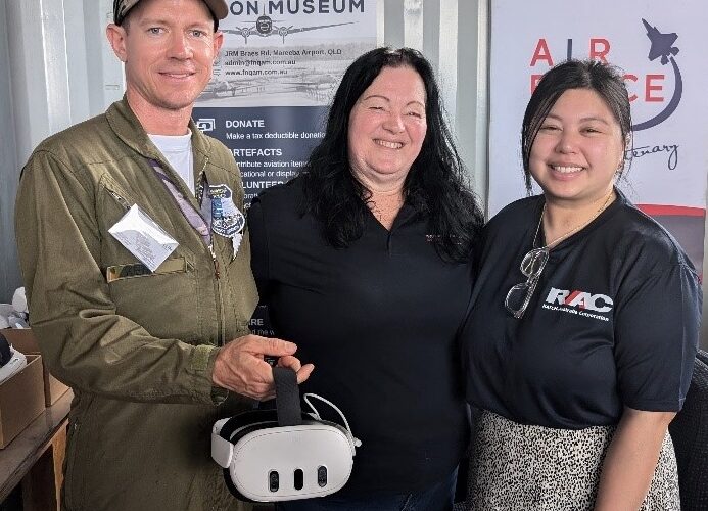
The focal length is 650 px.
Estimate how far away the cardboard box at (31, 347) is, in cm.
214.1
